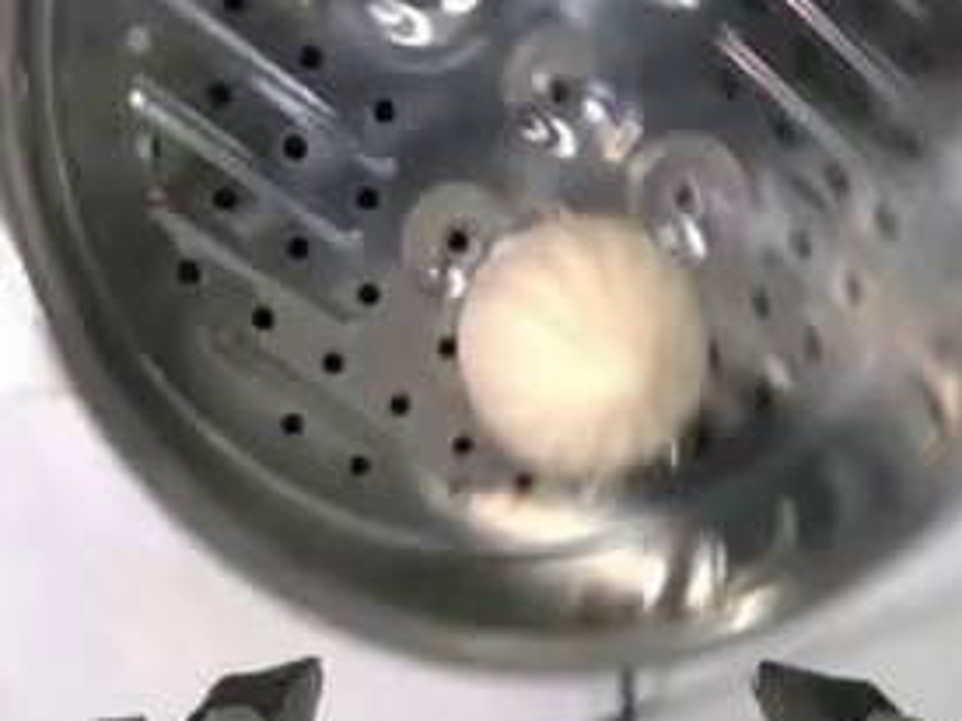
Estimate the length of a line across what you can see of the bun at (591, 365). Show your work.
True size ≈ 8.4 cm
Edges: (522, 227), (642, 468)
Size in the image = √((642 - 522)² + (468 - 227)²) = 269 px
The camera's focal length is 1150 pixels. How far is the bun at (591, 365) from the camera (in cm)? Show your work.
Depth = focal length × true size / size in the image = 1150 × 8.4 / 269 = 35.9 cm
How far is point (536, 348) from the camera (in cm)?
34.8
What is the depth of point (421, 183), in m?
0.369
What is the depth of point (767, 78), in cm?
37.5
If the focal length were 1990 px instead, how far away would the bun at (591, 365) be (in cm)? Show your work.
Depth = focal length × true size / size in the image = 1990 × 8.4 / 269 = 62.1 cm
